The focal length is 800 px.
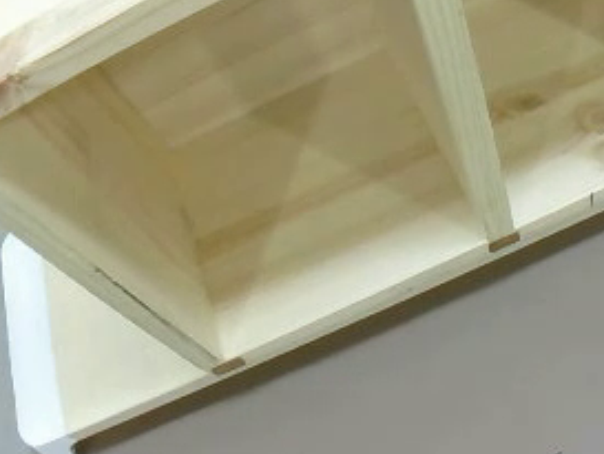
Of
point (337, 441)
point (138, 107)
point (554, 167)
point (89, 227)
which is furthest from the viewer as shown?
point (138, 107)

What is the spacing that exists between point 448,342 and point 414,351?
23 millimetres

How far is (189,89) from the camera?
0.56 metres

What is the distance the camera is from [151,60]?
52.7cm

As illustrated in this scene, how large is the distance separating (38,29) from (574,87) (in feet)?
1.17

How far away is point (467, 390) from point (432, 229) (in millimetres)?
109

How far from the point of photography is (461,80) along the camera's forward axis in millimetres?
350

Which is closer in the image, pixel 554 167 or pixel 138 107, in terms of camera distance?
pixel 554 167

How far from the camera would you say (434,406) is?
0.51m

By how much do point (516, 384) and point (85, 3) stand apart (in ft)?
1.18

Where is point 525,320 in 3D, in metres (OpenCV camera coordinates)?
(0.148, 0.061, 0.516)

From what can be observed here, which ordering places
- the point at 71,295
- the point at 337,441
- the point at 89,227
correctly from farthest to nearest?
the point at 71,295, the point at 337,441, the point at 89,227

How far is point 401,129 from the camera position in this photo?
21.44 inches

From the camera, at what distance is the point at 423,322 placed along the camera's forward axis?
1.772 feet

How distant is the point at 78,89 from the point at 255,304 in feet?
0.58

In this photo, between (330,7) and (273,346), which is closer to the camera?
(273,346)

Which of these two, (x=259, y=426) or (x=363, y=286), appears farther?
(x=259, y=426)

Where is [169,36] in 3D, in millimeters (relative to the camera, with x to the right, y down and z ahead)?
(-88, -125, 516)

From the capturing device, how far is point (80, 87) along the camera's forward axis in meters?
0.46

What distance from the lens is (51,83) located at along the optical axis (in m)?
0.28

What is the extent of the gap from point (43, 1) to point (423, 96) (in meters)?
0.22

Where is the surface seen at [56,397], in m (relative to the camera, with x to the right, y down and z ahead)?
(-0.180, 0.122, 0.559)

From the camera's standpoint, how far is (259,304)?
0.52m
